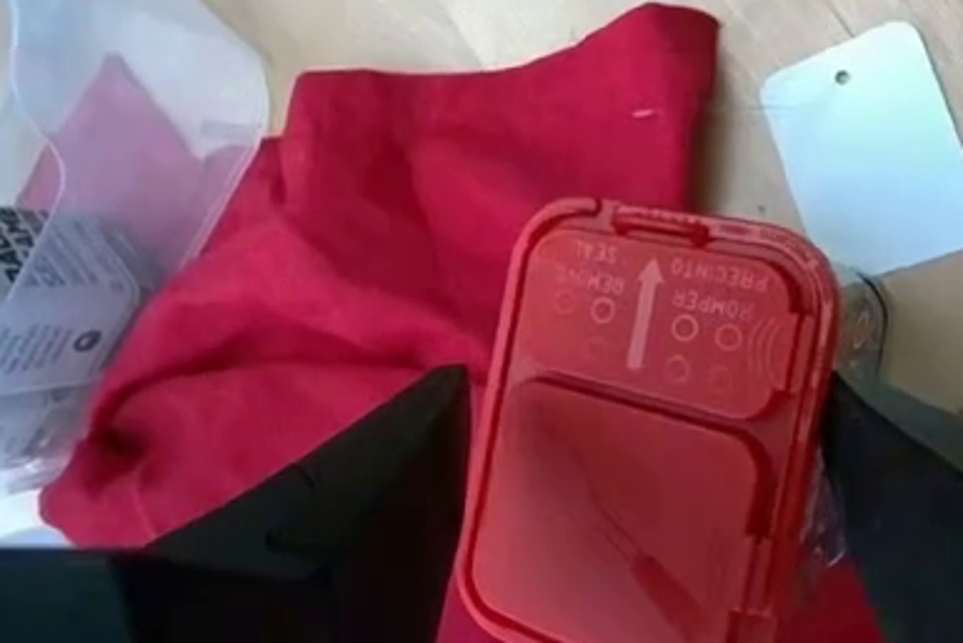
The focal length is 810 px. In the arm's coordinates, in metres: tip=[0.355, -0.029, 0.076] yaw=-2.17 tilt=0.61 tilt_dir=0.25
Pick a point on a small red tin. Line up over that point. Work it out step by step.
Small red tin: pixel (649, 444)
Spot straight below the gripper: (627, 407)
Offset right in the picture ≈ 0.004 m
Offset up in the picture ≈ -0.004 m
Picture right, in the arm's axes = (cos(yaw), sin(yaw)) = (cos(-2.17), sin(-2.17)) = (-0.564, -0.826)
Picture up, in the arm's axes = (-sin(yaw), cos(yaw)) = (0.826, -0.564)
Move = offset right * picture right + offset up * picture up = 0.004 * (-0.564, -0.826) + (-0.004) * (0.826, -0.564) = (-0.006, -0.001) m
Target = tip + move = (0.355, -0.029) + (-0.006, -0.001) = (0.349, -0.030) m
Distance to move = sqrt((-0.006)^2 + (-0.001)^2) = 0.006 m
Lined up before the move (within 0.02 m)? 0.006 < 0.02, so yes
